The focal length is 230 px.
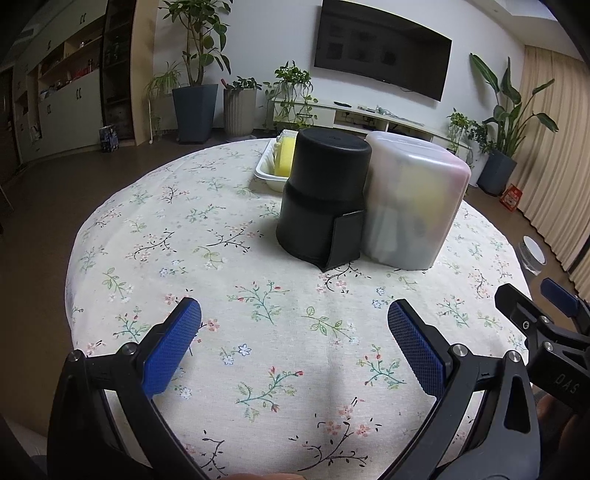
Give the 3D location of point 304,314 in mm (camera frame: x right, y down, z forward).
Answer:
(9, 63, 177)

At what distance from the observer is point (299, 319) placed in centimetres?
17.3

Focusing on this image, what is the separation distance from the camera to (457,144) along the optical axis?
1670 mm

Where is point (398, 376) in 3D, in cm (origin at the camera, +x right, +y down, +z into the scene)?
(8.1, 10.7, 13.7)

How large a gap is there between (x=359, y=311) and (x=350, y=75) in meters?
2.21

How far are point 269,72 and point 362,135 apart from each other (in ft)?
3.41

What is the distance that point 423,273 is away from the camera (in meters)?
0.23

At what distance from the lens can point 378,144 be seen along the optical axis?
0.19 metres

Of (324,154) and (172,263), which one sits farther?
(172,263)

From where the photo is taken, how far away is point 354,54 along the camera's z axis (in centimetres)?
151.6

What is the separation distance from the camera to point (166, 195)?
28.9cm

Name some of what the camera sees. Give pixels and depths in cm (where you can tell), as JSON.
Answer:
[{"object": "white tray", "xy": [267, 172]}, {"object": "yellow sponge", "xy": [285, 157], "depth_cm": 30.2}, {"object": "frosted translucent box", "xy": [413, 203], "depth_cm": 18.2}, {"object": "round floral-cloth table", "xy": [236, 266], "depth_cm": 20.9}, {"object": "black cylindrical container", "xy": [325, 199], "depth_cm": 18.9}]

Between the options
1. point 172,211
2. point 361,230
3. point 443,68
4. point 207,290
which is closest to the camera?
point 207,290

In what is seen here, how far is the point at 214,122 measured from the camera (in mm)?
1991

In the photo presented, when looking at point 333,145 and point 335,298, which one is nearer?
point 333,145

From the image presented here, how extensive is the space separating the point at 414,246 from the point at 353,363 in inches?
5.14

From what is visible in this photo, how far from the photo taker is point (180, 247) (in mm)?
216

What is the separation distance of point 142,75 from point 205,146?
3.746 ft
